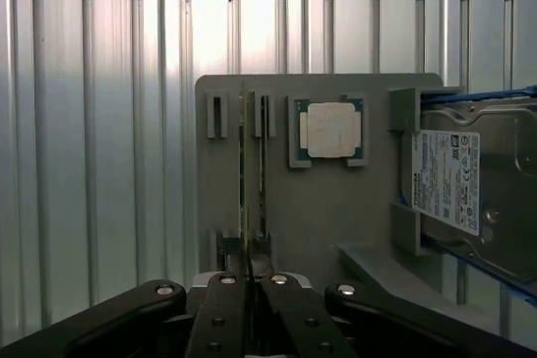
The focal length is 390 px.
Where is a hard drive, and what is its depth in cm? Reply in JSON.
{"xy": [474, 184], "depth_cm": 23.0}
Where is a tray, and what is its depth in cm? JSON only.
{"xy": [321, 213], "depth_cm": 31.9}
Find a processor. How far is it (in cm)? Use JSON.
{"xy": [328, 132], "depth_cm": 30.5}
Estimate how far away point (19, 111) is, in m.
0.314
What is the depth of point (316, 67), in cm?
32.5
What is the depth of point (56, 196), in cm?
31.7
